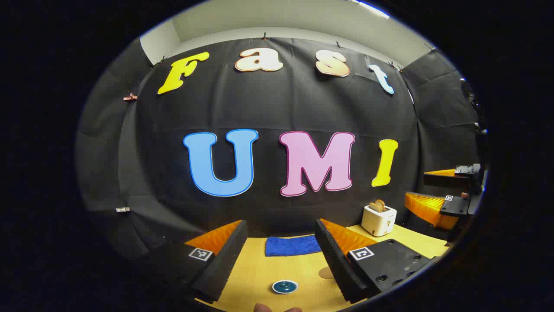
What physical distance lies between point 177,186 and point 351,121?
0.905 m

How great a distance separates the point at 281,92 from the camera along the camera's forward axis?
553mm

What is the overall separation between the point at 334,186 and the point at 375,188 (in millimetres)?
285

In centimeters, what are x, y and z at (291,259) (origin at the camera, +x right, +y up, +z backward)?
(5.4, -52.0, -48.1)

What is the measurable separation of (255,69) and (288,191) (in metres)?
0.664

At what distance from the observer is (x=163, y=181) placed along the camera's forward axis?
1.660ft

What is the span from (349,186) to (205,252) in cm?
68.2

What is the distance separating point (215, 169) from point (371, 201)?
834 millimetres

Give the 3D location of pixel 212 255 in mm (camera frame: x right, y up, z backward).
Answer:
(-44, -71, -62)

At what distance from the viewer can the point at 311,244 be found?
0.571 meters

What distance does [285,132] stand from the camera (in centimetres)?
56.2

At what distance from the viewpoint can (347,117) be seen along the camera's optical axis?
0.585 metres

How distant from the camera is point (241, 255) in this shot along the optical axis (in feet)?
1.656

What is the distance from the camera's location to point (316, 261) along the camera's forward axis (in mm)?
440

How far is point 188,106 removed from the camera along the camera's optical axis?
50.9 cm

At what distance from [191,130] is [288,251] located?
774mm

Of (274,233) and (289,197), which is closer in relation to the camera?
(289,197)

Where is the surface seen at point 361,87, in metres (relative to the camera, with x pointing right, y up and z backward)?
(0.446, 0.443, -0.579)

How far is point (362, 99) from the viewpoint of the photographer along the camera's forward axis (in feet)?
1.912

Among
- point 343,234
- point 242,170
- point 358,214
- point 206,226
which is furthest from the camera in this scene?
point 358,214

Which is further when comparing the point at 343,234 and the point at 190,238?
the point at 190,238

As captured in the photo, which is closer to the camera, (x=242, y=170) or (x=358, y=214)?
(x=242, y=170)

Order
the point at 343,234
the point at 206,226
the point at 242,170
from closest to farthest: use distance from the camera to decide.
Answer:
the point at 343,234, the point at 242,170, the point at 206,226
